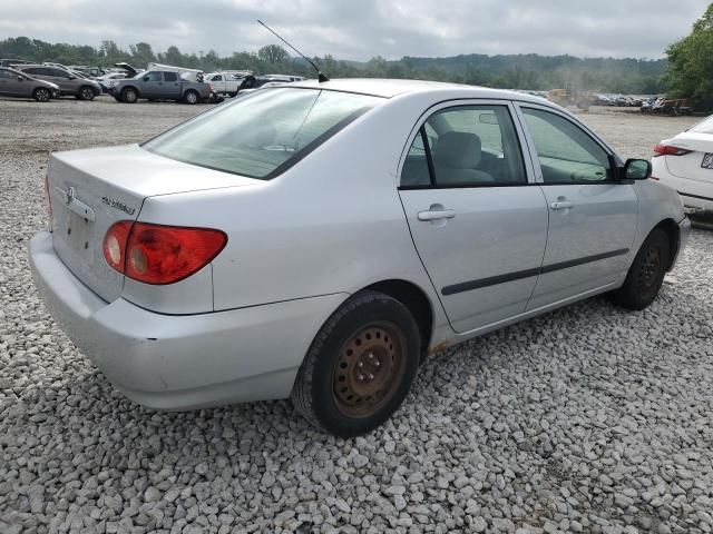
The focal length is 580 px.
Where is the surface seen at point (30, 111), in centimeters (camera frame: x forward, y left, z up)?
(1873, 1054, 503)

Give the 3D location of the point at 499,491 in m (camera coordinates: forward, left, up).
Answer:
(2.39, -0.59, -0.93)

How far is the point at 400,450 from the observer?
2.61 metres

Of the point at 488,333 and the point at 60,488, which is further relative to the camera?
the point at 488,333

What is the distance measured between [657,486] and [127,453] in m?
2.27

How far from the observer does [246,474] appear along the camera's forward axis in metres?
2.40

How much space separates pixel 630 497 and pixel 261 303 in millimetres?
1716

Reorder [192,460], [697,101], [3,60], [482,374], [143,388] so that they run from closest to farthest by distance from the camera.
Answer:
[143,388] → [192,460] → [482,374] → [3,60] → [697,101]

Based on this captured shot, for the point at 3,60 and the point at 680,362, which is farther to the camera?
the point at 3,60

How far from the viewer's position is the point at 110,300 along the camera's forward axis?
7.14ft

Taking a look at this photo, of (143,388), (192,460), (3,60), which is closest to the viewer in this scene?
(143,388)

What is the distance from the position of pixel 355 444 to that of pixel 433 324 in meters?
0.67

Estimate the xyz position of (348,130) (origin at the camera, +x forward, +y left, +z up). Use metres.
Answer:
(2.46, 0.04, 0.58)

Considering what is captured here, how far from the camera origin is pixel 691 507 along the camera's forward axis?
2359mm

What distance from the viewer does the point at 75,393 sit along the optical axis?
2891 millimetres

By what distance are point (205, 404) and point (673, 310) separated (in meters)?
3.76

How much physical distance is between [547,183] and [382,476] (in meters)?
1.85

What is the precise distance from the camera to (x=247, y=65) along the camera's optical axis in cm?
6656

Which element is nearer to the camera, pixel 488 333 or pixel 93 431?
pixel 93 431

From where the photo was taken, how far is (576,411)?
3.00 m

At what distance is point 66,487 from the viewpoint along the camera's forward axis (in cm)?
225

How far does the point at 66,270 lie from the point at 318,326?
115 centimetres

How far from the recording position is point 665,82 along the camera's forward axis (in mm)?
62219
